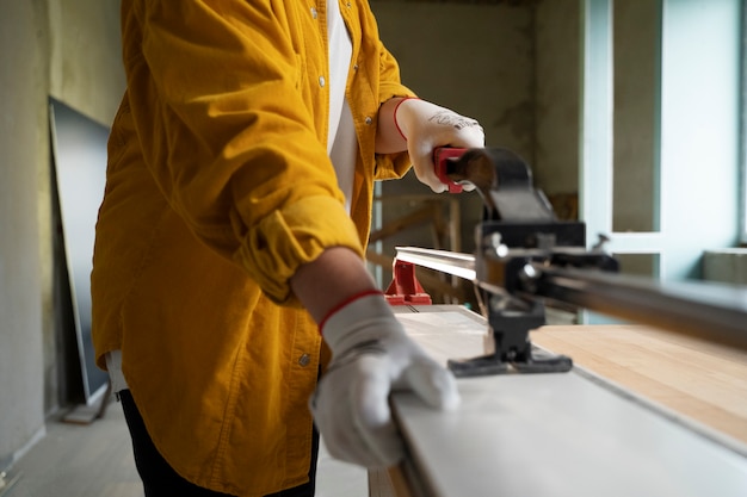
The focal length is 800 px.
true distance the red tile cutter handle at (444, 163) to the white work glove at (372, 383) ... 49.6 cm
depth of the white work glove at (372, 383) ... 74.1 cm
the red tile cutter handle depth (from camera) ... 115.8 cm
